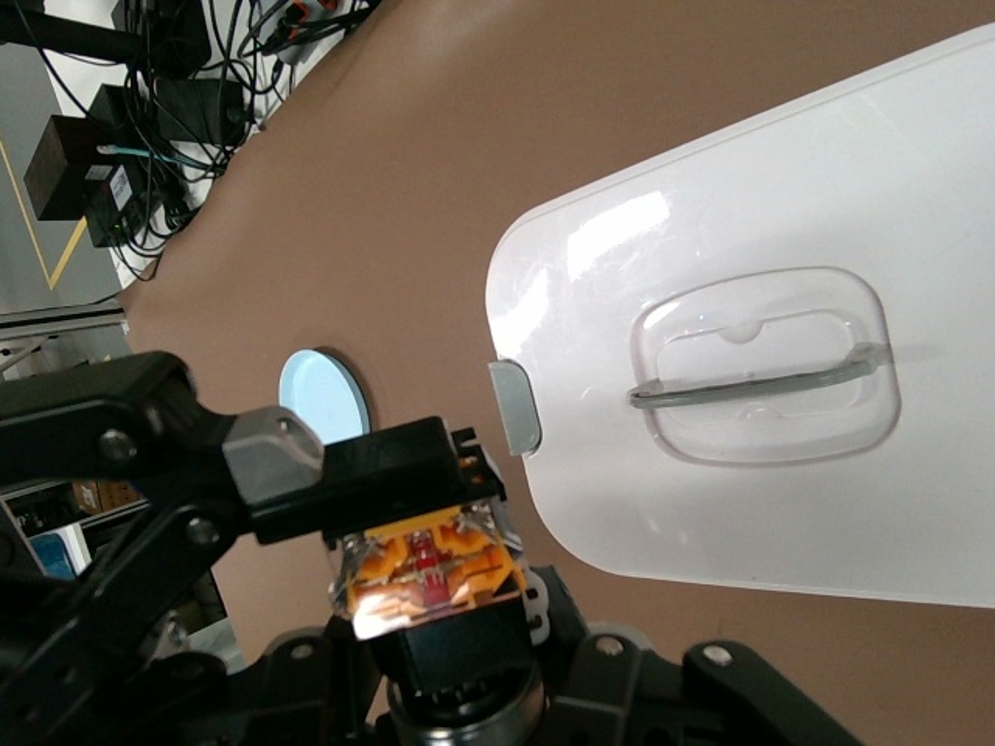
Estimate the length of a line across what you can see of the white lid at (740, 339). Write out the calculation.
Real size: about 24.3 cm
Opposite edges: (740, 123), (740, 585)
Apparent size = 585 - 123 = 462 px
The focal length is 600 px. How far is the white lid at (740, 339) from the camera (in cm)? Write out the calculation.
Distance = focal length * real size / apparent size = 600 * 24.3 / 462 = 31.6 cm
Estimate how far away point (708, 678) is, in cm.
10.1
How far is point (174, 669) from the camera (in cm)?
10.6
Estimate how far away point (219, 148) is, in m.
0.82
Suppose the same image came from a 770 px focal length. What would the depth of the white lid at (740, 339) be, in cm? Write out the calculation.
Distance = focal length * real size / apparent size = 770 * 24.3 / 462 = 40.5 cm
